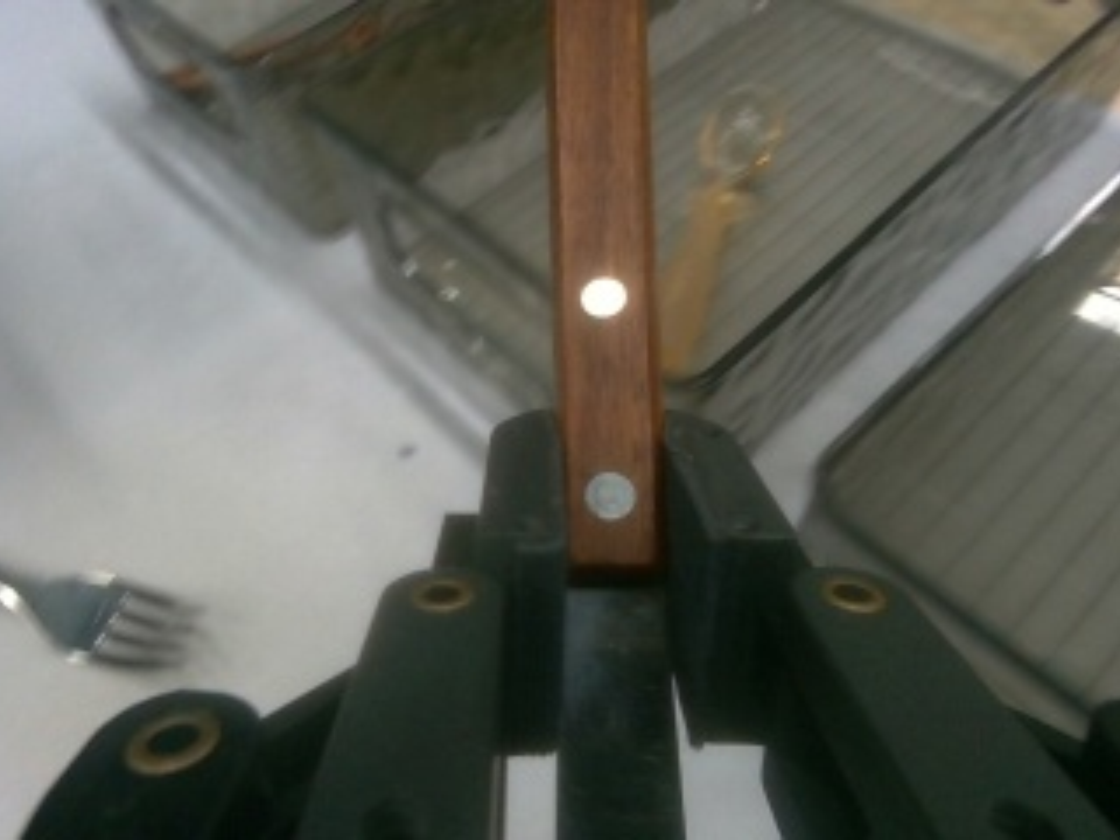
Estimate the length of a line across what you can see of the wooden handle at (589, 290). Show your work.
True span ≈ 1.1 cm
Endpoints: (554, 292), (648, 288)
Span in pixels = √((648 − 554)² + (292 − 288)²) = 94 px
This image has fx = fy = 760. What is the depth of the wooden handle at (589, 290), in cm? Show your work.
Distance from the camera = focal length × true span ÷ span in pixels = 760 × 1.1 ÷ 94 = 8.9 cm
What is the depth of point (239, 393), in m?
0.263
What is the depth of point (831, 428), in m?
0.235
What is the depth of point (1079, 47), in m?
0.203
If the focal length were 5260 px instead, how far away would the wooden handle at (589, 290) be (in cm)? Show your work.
Distance from the camera = focal length × true span ÷ span in pixels = 5260 × 1.1 ÷ 94 = 61.6 cm
